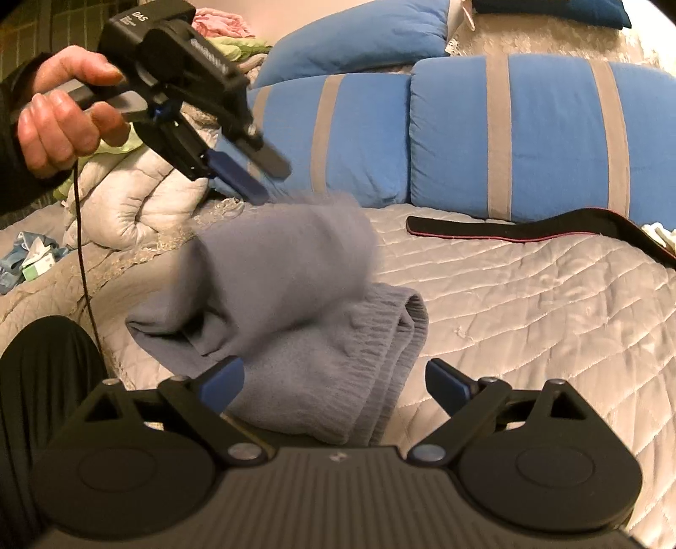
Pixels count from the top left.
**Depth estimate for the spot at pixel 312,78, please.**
64.7 centimetres

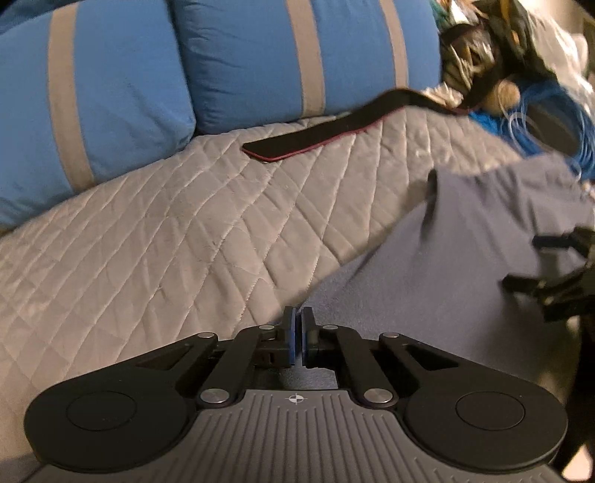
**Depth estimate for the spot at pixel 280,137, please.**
37.7 centimetres

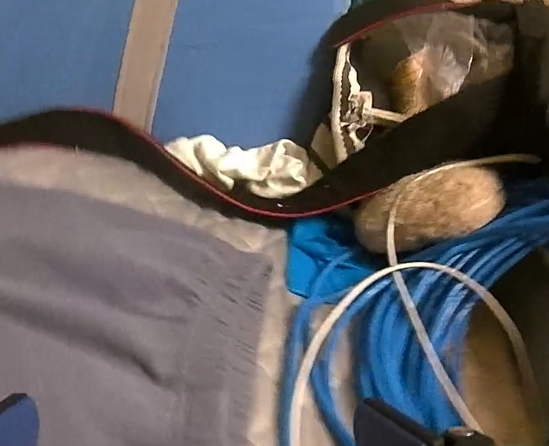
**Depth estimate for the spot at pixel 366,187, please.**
41.0 centimetres

